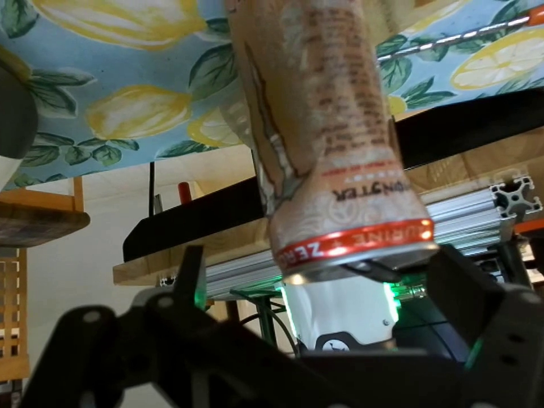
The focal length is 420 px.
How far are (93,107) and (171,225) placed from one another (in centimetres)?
32.9

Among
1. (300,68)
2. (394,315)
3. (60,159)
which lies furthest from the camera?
(394,315)

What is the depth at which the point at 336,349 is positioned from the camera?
0.528 metres

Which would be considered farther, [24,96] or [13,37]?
[24,96]

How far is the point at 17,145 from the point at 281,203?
0.662ft

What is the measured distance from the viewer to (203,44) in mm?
243

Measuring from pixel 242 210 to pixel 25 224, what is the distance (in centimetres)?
116.3

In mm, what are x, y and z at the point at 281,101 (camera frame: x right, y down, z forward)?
(3, -35, 144)

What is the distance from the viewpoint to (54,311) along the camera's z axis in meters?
2.366

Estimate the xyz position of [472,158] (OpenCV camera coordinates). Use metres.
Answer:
(0.195, -0.045, 0.424)

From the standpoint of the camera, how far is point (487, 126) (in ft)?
1.404

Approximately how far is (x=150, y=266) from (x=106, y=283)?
6.957ft

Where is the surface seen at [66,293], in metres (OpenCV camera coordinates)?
(-1.234, 0.537, 2.408)

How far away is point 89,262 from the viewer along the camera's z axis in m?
2.493

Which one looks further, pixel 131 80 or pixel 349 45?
pixel 131 80

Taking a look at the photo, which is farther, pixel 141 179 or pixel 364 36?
pixel 141 179

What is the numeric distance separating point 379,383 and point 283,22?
12.0cm

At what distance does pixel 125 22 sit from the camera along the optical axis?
0.215 m

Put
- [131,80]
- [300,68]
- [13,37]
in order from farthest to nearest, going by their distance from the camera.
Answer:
[131,80] > [13,37] > [300,68]

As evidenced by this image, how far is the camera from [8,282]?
5.419 feet

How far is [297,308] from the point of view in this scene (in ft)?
1.892

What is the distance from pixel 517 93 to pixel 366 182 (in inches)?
14.94

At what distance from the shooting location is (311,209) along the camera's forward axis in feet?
0.425
